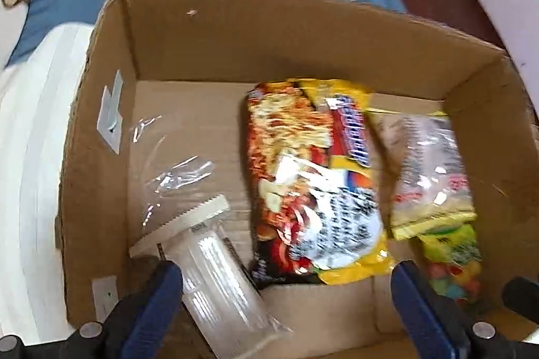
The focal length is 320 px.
From this photo, how wide is the Korean cheese noodle pack at (318,223)?
=> 93 mm.
Report the longest visible dimension of the Korean cheese noodle pack at (318,223).
=> 164 mm.
Tell me how far into the scene the cardboard box at (187,52) sits, measured from the camera.
=> 219 mm.
